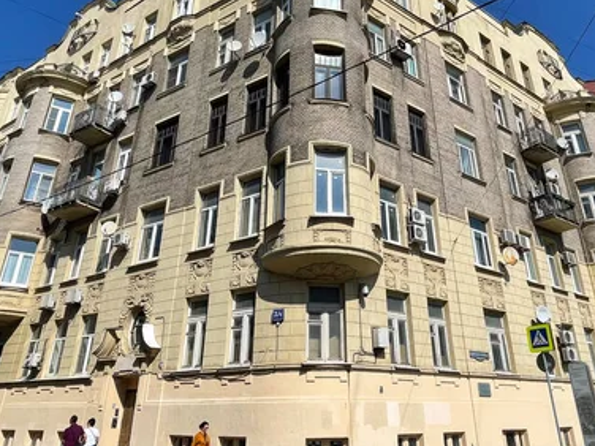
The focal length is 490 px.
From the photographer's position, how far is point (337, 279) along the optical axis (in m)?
14.5

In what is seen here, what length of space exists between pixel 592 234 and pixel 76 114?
26887mm

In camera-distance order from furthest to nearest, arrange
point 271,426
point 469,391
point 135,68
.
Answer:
point 135,68 → point 469,391 → point 271,426

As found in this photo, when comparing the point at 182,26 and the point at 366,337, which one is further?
the point at 182,26

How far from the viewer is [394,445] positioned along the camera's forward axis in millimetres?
13600

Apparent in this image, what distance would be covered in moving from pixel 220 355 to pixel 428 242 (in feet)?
26.0

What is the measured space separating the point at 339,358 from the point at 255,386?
2.39 meters

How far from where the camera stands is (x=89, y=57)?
28.8 m

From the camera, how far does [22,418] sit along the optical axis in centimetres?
1941

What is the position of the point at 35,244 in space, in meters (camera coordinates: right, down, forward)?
(-11.86, 0.88, 23.04)

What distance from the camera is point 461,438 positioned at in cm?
1540

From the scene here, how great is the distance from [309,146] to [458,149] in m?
8.33

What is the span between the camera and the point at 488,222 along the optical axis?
19.8 meters

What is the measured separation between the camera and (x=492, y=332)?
1805 cm

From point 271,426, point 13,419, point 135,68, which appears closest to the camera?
point 271,426

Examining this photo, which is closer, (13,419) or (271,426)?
(271,426)

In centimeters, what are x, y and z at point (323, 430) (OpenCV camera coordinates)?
(68, 517, 1282)

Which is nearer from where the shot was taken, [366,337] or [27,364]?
[366,337]

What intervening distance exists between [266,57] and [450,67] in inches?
372

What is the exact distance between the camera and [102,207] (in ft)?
69.5

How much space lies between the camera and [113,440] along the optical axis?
1689 centimetres

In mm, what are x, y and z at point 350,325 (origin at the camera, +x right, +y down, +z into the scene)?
(1513, 2828, 14052)

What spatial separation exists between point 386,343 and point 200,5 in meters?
18.2
